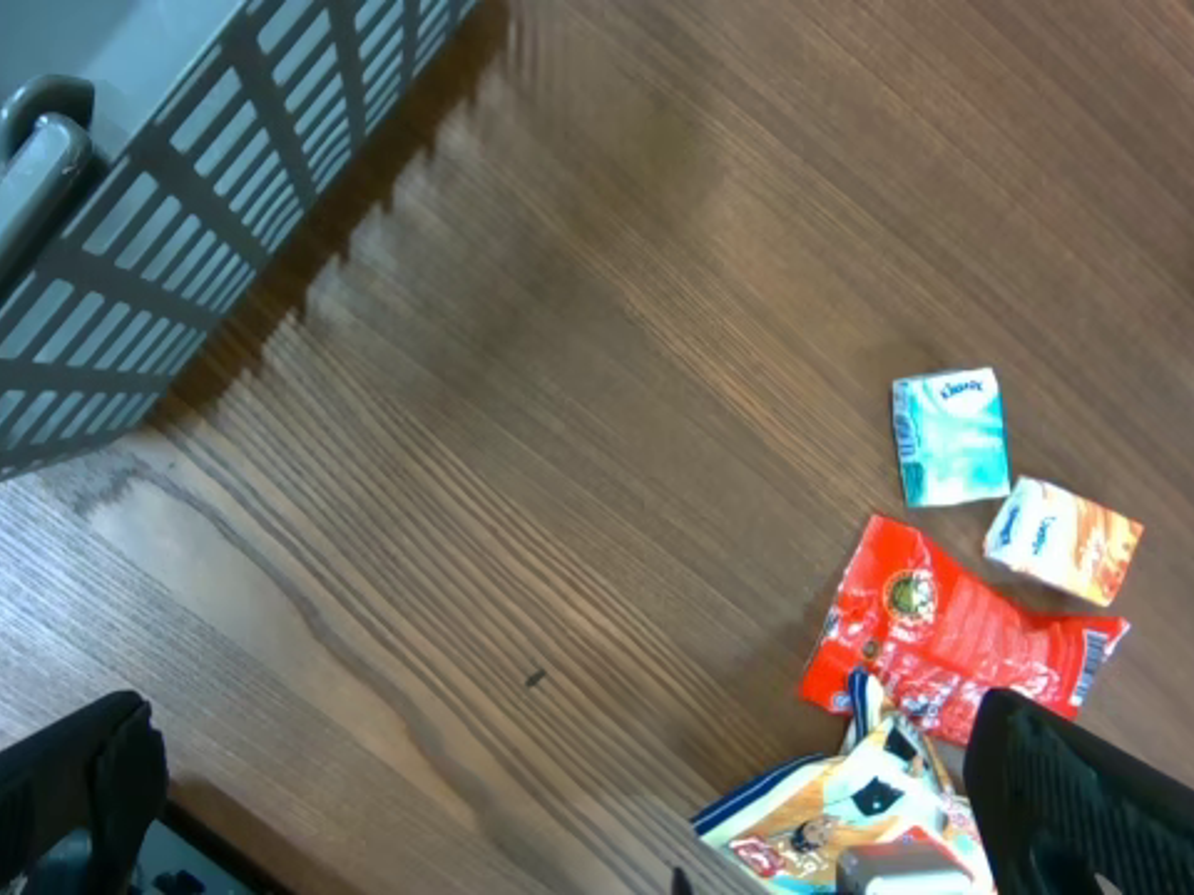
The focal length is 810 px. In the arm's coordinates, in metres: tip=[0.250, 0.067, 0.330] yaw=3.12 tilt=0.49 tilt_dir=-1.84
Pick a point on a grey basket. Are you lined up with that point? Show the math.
Grey basket: pixel (26, 294)
Where the gripper would land: (482, 520)
Offset right in the picture ~ -0.119 m
Offset up in the picture ~ 0.071 m
Picture right, in the arm's axes = (cos(yaw), sin(yaw)) = (cos(3.12), sin(3.12)) = (-1.000, 0.022)
Picture up, in the arm's axes = (-sin(yaw), cos(yaw)) = (-0.022, -1.000)
Move = offset right * picture right + offset up * picture up = -0.119 * (-1.000, 0.022) + 0.071 * (-0.022, -1.000) = (0.117, -0.074) m
Target = tip + move = (0.250, 0.067) + (0.117, -0.074) = (0.367, -0.007) m
Distance to move = sqrt(0.117**2 + (-0.074)**2) = 0.138 m
Lined up (within 0.02 m)? 0.138 >= 0.02, so no
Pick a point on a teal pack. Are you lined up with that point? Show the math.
Teal pack: pixel (948, 421)
Where the gripper would land: (482, 520)
Offset right in the picture ~ 0.254 m
Offset up in the picture ~ 0.056 m
Picture right, in the arm's axes = (cos(yaw), sin(yaw)) = (cos(3.12), sin(3.12)) = (-1.000, 0.022)
Picture up, in the arm's axes = (-sin(yaw), cos(yaw)) = (-0.022, -1.000)
Move = offset right * picture right + offset up * picture up = 0.254 * (-1.000, 0.022) + 0.056 * (-0.022, -1.000) = (-0.255, -0.050) m
Target = tip + move = (0.250, 0.067) + (-0.255, -0.050) = (-0.005, 0.017) m
Distance to move = sqrt((-0.255)**2 + (-0.050)**2) = 0.260 m
Lined up (within 0.02 m)? 0.260 >= 0.02, so no
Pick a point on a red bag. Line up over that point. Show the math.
Red bag: pixel (921, 625)
Where the gripper would land: (482, 520)
Offset right in the picture ~ 0.244 m
Offset up in the picture ~ -0.057 m
Picture right, in the arm's axes = (cos(yaw), sin(yaw)) = (cos(3.12), sin(3.12)) = (-1.000, 0.022)
Picture up, in the arm's axes = (-sin(yaw), cos(yaw)) = (-0.022, -1.000)
Move = offset right * picture right + offset up * picture up = 0.244 * (-1.000, 0.022) + (-0.057) * (-0.022, -1.000) = (-0.243, 0.062) m
Target = tip + move = (0.250, 0.067) + (-0.243, 0.062) = (0.007, 0.129) m
Distance to move = sqrt((-0.243)**2 + 0.062**2) = 0.251 m
Lined up before the move (within 0.02 m)? 0.251 >= 0.02, so no
